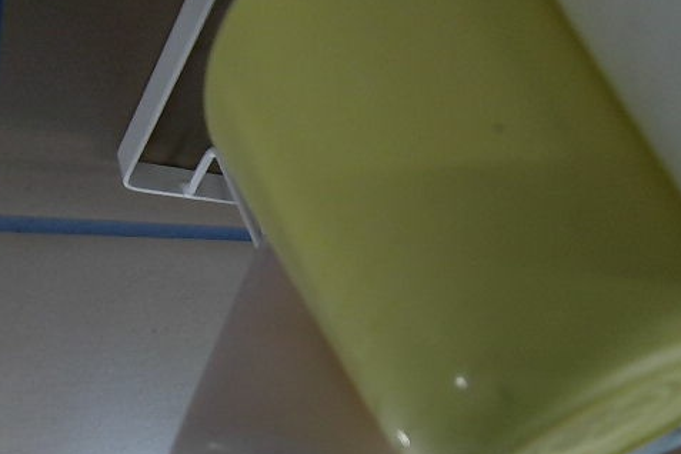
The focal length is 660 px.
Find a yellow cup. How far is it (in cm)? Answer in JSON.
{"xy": [511, 280], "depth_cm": 8.3}
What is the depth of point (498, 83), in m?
0.087
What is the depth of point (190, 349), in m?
0.400
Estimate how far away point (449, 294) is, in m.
0.086
